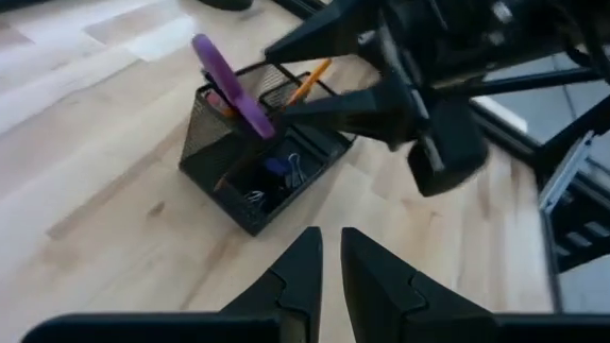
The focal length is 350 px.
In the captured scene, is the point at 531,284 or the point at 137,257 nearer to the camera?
the point at 137,257

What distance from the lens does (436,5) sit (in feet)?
0.679

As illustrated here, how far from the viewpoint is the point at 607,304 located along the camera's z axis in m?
1.870

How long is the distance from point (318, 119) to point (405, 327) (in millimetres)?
170

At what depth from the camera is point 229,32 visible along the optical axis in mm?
523

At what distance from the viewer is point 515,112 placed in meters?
0.726

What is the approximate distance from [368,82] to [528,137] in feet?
1.120

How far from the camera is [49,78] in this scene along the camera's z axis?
34.4 centimetres

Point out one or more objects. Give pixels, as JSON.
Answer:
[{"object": "orange pencil", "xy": [307, 82]}]

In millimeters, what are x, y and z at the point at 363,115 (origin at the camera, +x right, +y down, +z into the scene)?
(37, -35, 216)

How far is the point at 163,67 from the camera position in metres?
0.419

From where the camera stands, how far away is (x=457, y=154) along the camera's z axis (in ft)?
0.590

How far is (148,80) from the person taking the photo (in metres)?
0.397

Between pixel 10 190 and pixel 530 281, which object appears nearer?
pixel 10 190

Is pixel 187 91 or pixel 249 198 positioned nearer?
pixel 249 198

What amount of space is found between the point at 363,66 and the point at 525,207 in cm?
35.7

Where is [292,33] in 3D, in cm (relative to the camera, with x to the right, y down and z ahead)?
(-0.8, -9.2, 23.2)

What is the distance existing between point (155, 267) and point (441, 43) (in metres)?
0.262
